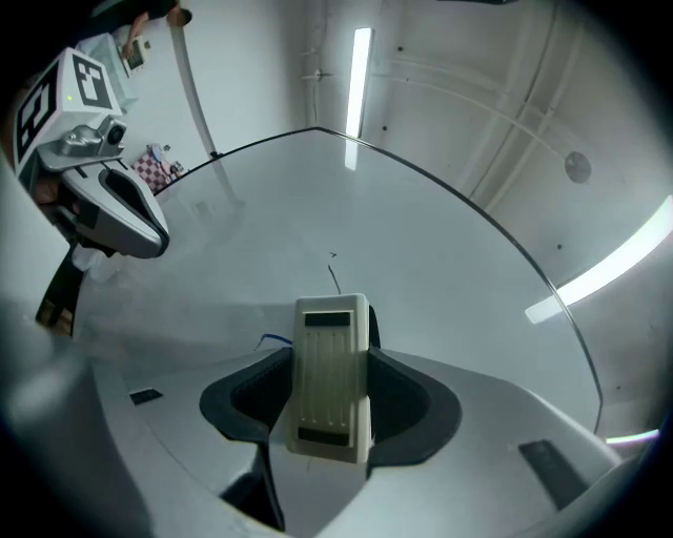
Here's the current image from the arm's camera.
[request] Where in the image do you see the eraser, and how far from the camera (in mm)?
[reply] [333, 372], 89 mm
